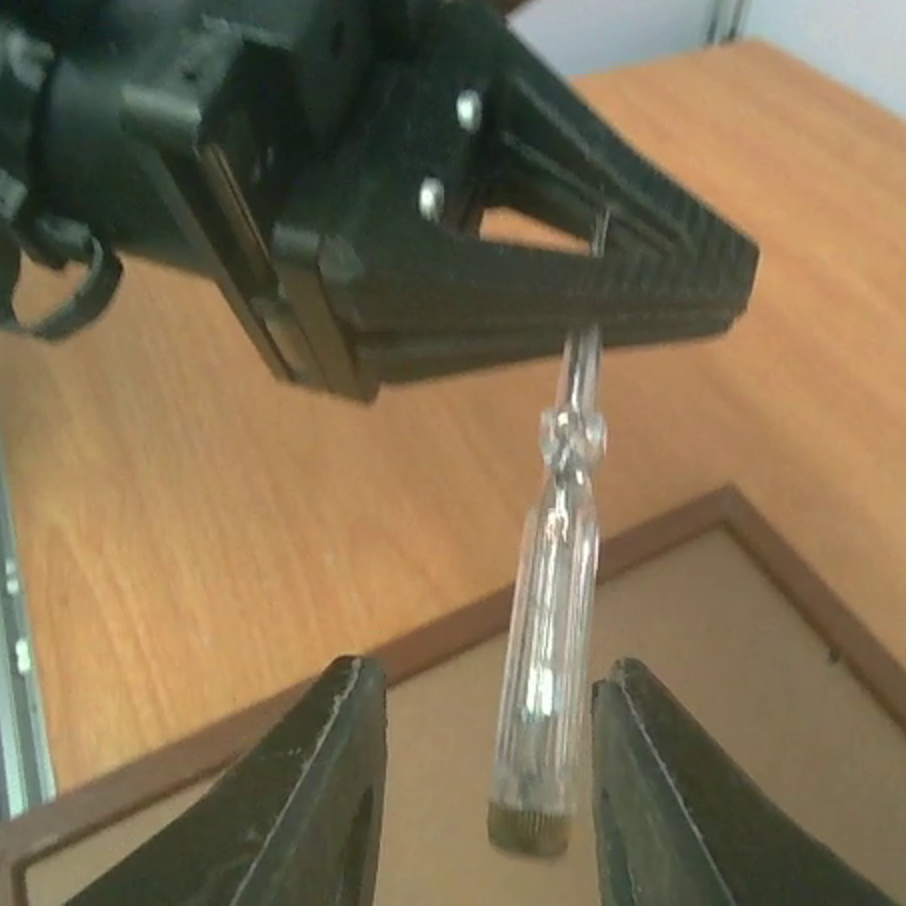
jaw tips to the brown backing board located at (1,857) forward along the tool axis ... 99 millimeters.
TCP lateral offset to the brown backing board located at (1,857) ... Left 165 millimeters.
EE vertical move in image to aim at the brown backing board located at (1,857) ... Down.
